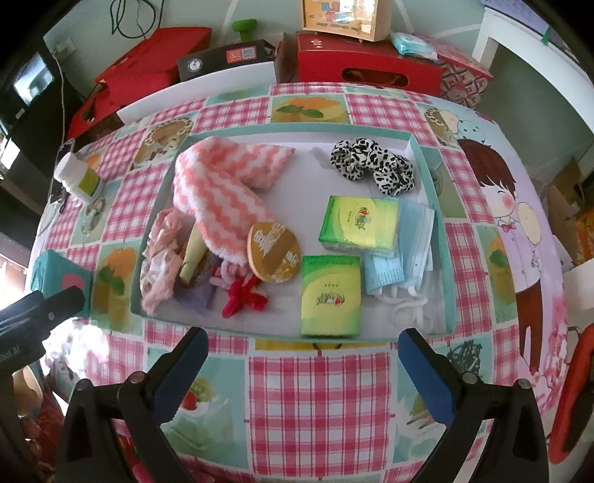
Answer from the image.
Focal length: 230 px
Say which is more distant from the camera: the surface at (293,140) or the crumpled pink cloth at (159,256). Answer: The surface at (293,140).
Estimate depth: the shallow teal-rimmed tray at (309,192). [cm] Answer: 22.9 cm.
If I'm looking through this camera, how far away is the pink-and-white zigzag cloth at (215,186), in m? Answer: 0.163 m.
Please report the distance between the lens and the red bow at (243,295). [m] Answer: 0.179 m.
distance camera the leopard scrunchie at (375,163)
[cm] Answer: 20.1 cm.
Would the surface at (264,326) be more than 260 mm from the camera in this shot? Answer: No.
